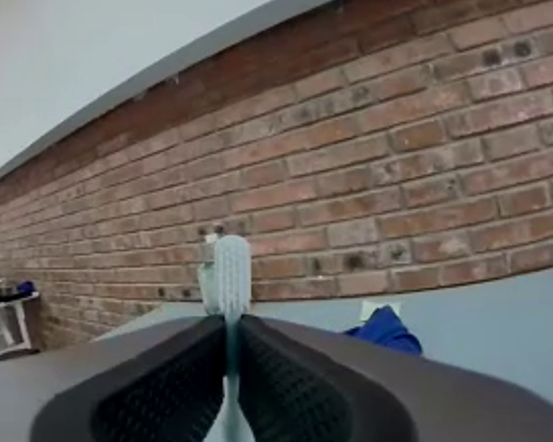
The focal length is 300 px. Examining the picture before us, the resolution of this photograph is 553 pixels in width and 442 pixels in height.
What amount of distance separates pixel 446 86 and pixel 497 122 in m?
0.128

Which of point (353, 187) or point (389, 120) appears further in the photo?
point (353, 187)

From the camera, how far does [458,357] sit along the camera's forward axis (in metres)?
0.410

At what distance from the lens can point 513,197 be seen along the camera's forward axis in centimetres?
56.5

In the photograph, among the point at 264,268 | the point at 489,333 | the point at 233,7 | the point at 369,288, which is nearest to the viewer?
the point at 489,333

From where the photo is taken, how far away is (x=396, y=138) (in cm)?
63.5

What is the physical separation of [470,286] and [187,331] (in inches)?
27.06

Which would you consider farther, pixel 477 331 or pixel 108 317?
pixel 108 317

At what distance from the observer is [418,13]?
1.839 ft

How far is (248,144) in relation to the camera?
774 millimetres

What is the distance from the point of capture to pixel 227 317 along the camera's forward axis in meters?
0.111

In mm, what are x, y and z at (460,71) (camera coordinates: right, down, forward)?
(398, -294, 558)

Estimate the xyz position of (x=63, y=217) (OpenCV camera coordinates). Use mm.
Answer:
(-950, 16, 1187)

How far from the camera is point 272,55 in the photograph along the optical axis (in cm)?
70.4

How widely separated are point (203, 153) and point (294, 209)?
309 millimetres

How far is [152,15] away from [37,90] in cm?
72.1

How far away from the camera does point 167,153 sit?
0.886 metres
